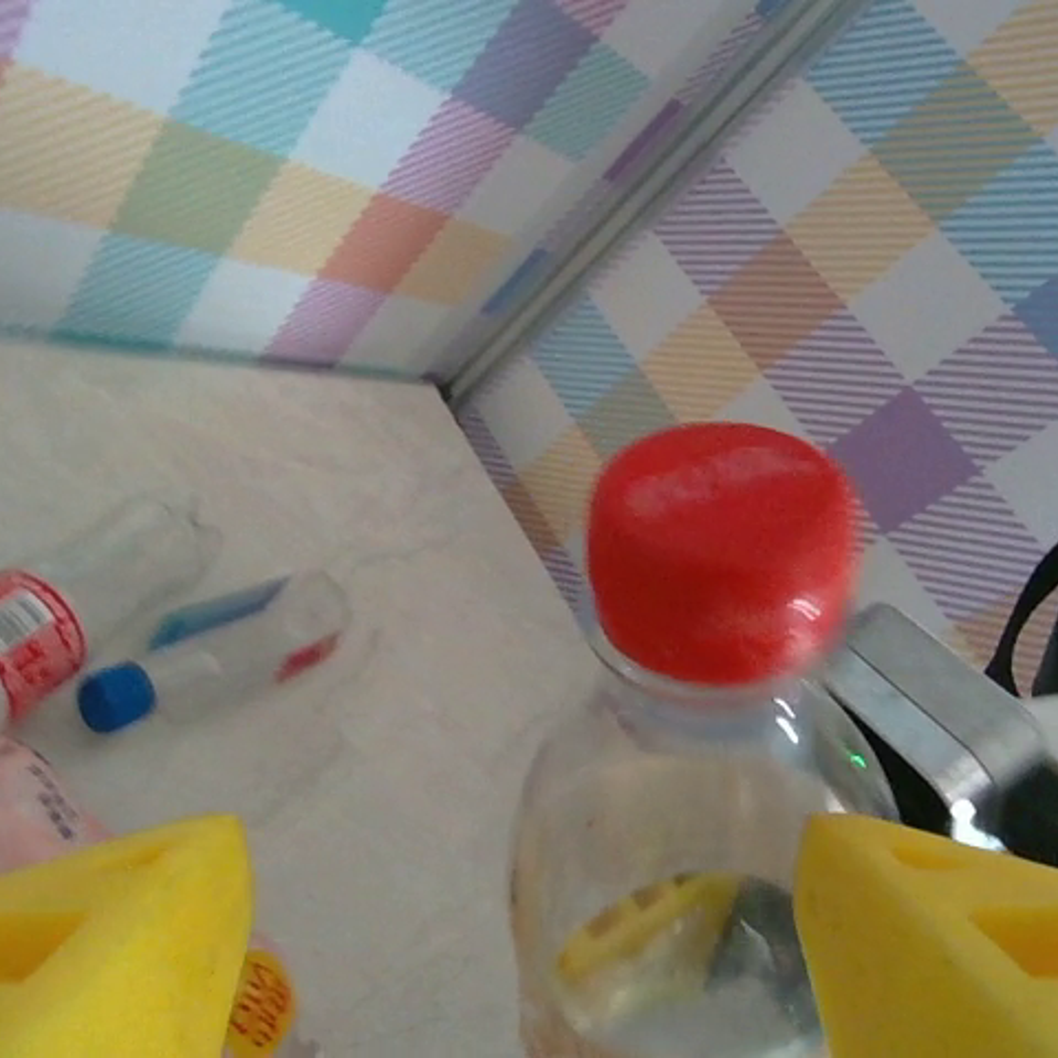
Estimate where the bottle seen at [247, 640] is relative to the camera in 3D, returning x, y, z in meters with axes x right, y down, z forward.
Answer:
(-0.146, 0.059, 0.472)
